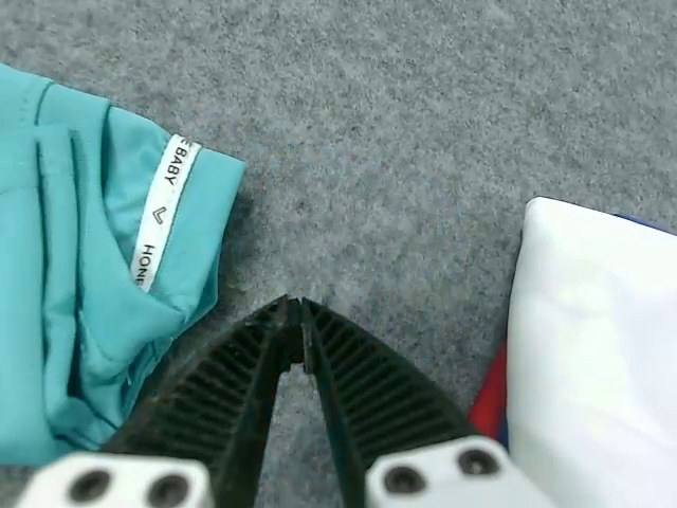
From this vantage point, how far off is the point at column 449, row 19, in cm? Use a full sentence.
The scene depth at the point at column 449, row 19 is 24.1 cm.

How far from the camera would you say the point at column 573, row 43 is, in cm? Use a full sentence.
The distance from the camera to the point at column 573, row 43 is 26.2 cm.

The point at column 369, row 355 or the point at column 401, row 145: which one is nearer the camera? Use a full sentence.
From the camera's viewpoint, the closer of the point at column 369, row 355 and the point at column 401, row 145 is the point at column 369, row 355.

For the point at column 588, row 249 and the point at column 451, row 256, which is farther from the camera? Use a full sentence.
Between the point at column 588, row 249 and the point at column 451, row 256, the greater distance from the camera belongs to the point at column 451, row 256.

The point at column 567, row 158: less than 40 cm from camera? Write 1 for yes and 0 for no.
1

